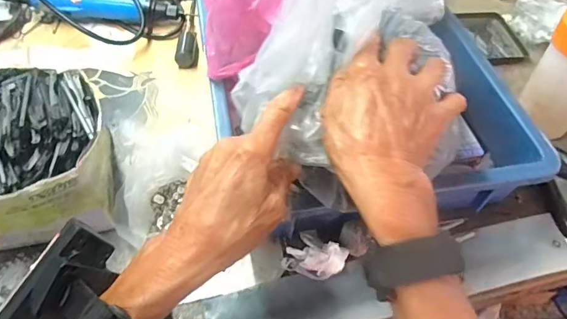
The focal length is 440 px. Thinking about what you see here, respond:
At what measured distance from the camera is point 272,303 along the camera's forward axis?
1.240 ft

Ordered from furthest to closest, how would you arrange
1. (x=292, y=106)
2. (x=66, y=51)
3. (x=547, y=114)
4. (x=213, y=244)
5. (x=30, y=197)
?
(x=66, y=51), (x=547, y=114), (x=30, y=197), (x=292, y=106), (x=213, y=244)

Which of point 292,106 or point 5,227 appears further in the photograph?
point 5,227

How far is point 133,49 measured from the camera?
0.567m

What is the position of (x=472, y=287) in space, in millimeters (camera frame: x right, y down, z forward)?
(158, 108, 401)

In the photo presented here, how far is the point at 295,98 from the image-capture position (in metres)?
0.304

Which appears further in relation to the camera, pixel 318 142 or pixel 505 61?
pixel 505 61

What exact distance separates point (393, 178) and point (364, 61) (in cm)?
8.3

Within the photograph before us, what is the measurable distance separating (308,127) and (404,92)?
66 mm

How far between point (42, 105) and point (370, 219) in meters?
0.290

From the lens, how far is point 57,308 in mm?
249

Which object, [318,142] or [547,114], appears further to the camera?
[547,114]

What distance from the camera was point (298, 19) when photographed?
29.3 cm

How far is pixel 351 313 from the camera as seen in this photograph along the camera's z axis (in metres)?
0.380

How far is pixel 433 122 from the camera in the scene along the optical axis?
11.74 inches

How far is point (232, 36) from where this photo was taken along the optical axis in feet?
1.399

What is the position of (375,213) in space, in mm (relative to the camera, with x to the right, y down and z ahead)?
(51, 30, 259)

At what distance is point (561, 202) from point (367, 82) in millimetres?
289

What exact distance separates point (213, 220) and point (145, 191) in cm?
15.5

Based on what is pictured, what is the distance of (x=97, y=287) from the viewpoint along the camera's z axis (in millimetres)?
264

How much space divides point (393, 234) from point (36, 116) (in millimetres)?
298

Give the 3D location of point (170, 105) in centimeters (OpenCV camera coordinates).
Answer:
(-13.8, -6.5, 52.1)

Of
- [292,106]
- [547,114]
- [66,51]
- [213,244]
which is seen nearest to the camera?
[213,244]
